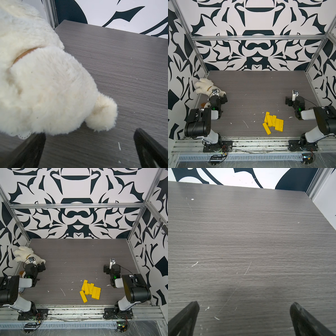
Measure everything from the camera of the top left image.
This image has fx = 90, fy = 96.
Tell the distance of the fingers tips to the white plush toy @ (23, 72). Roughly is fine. About 9 cm from the white plush toy @ (23, 72).
